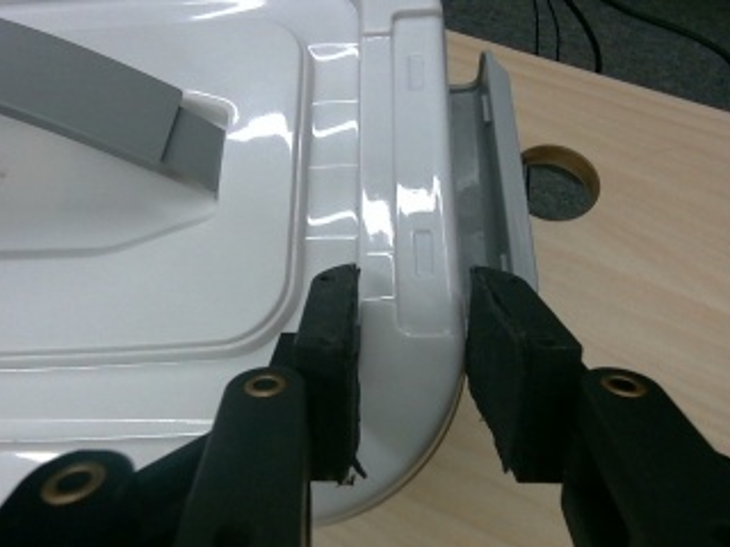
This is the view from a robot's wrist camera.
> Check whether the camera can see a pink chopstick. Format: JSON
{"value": false}
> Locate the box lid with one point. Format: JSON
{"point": [391, 172]}
